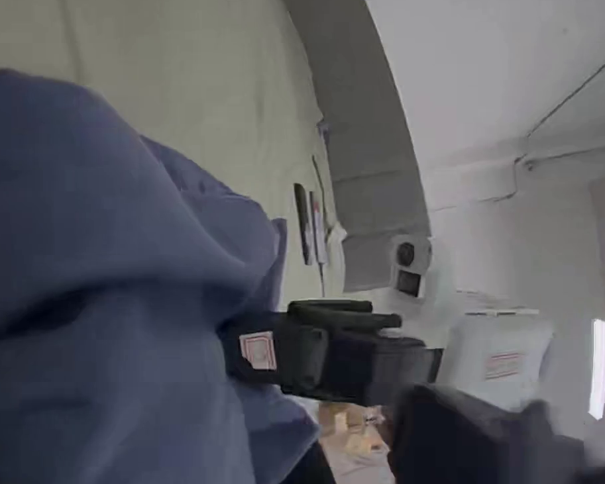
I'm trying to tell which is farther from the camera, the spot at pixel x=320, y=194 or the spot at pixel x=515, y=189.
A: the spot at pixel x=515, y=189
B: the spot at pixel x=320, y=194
A
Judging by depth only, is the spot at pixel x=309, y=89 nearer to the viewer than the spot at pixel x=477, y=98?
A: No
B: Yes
B
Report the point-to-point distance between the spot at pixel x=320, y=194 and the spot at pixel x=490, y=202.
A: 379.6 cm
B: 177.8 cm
A
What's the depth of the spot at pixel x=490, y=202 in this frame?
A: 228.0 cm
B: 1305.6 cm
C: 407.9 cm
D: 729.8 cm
C
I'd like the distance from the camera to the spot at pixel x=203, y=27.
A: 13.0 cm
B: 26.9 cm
B
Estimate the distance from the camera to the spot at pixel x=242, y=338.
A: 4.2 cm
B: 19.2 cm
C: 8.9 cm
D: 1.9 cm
B
